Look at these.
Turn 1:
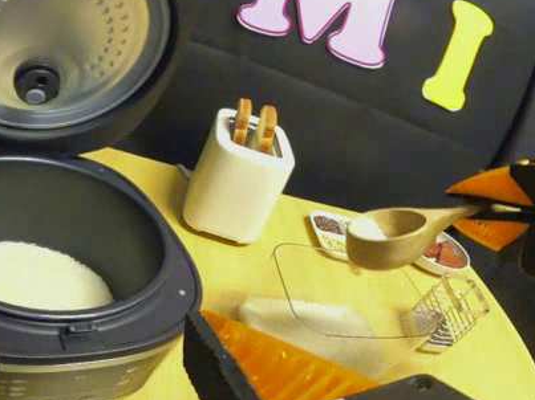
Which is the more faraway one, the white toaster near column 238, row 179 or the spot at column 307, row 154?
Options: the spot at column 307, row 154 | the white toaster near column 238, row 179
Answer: the spot at column 307, row 154
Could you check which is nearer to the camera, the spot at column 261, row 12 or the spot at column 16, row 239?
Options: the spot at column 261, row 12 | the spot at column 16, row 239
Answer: the spot at column 16, row 239
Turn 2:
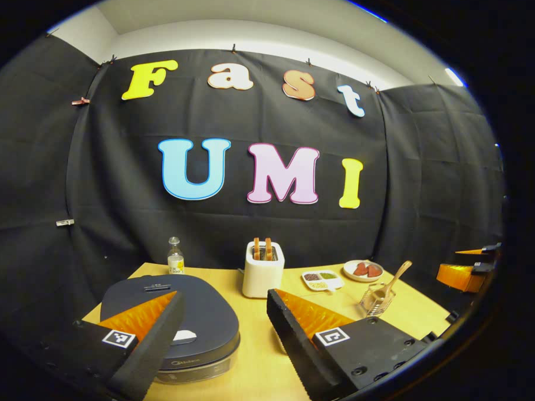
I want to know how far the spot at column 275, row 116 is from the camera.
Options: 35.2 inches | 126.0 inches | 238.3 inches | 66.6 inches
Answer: 35.2 inches
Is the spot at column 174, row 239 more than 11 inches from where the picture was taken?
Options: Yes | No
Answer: Yes
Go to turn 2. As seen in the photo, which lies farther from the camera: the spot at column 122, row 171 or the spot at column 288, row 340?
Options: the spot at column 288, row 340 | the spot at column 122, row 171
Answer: the spot at column 122, row 171
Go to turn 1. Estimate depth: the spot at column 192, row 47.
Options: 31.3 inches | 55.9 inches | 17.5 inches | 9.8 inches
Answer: 31.3 inches
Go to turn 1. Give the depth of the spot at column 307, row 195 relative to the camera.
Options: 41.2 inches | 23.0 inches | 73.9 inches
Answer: 41.2 inches
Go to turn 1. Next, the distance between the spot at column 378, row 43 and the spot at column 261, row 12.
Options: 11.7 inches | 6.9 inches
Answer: 11.7 inches
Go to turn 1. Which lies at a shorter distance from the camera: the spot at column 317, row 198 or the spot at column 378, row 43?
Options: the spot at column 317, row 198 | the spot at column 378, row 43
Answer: the spot at column 378, row 43
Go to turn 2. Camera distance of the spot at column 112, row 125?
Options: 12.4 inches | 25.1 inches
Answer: 25.1 inches
